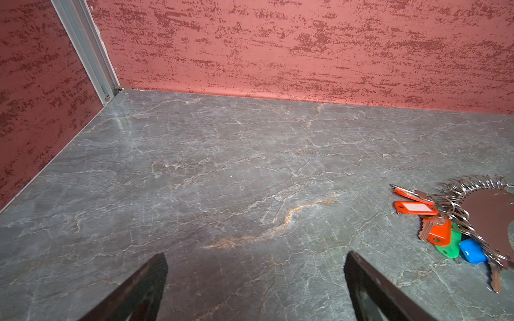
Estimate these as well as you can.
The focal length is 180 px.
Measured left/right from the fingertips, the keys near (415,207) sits 0.21 m right.
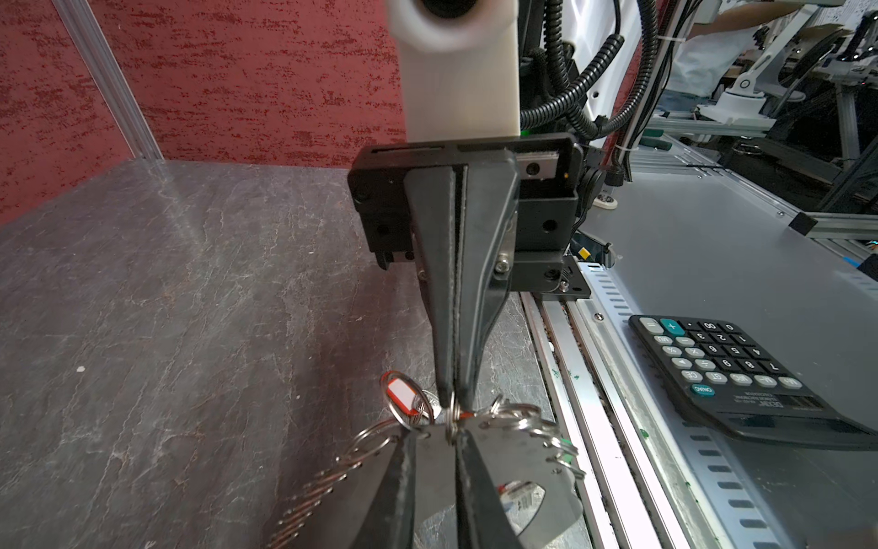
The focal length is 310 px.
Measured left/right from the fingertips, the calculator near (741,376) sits 0.27 m right.
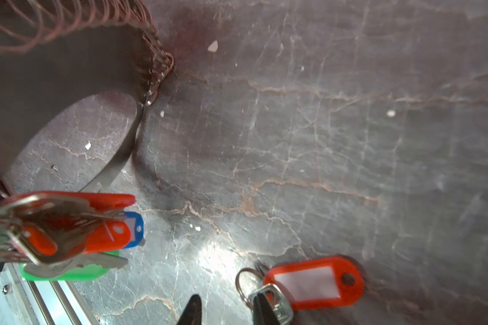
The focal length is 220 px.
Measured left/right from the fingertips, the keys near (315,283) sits 0.05 m right.
